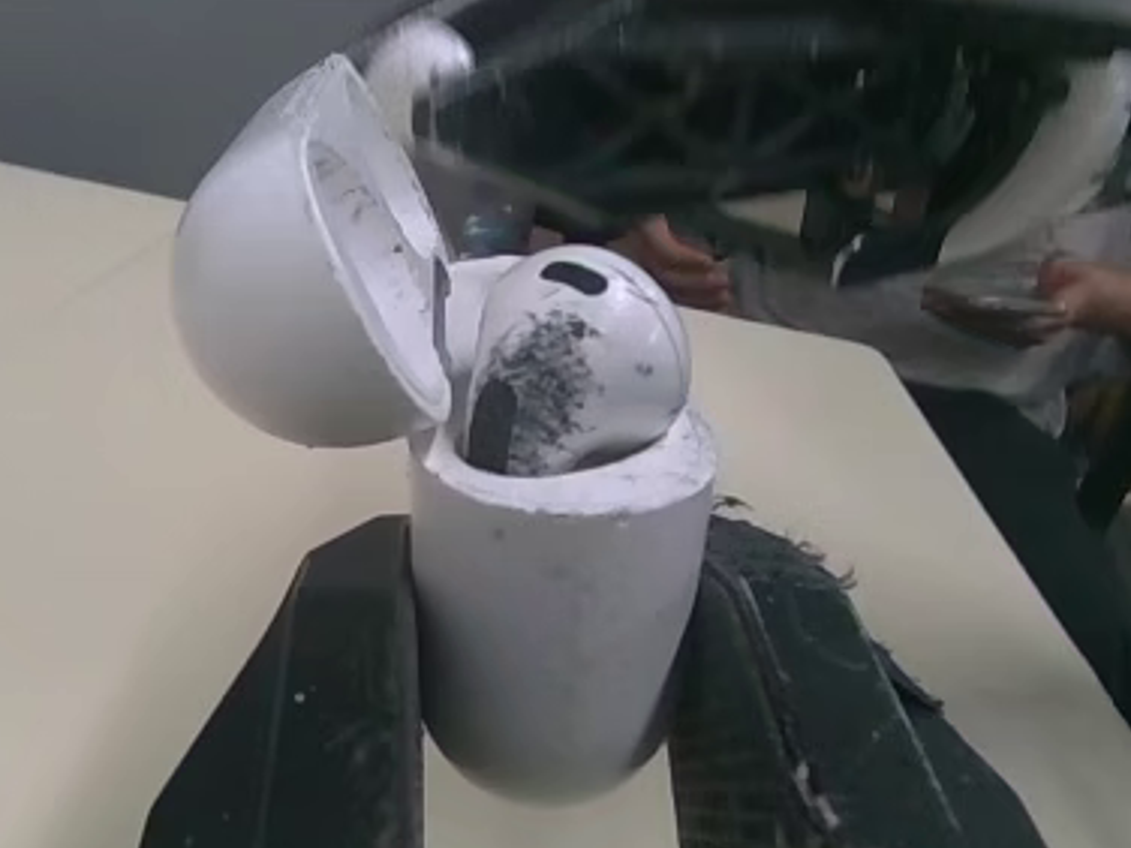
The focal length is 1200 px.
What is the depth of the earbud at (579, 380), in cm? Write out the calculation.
Physical span: about 1.5 cm
Edges: (568, 474), (596, 250)
Apparent span = sqrt((596 - 568)^2 + (474 - 250)^2) = 226 px
Distance = focal length * physical span / apparent span = 1200 * 1.5 / 226 = 8.0 cm
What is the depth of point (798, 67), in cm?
15.8
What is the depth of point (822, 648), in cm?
7.1
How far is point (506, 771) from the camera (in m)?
0.081
